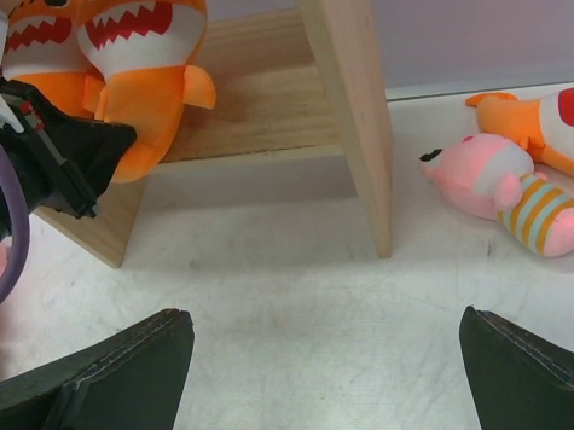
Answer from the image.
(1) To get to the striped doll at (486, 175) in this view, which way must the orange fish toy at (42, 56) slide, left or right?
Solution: right
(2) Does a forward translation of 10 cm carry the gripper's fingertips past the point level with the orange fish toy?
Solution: no
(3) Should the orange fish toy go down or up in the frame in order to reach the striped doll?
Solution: down
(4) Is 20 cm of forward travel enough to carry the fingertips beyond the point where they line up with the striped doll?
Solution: no
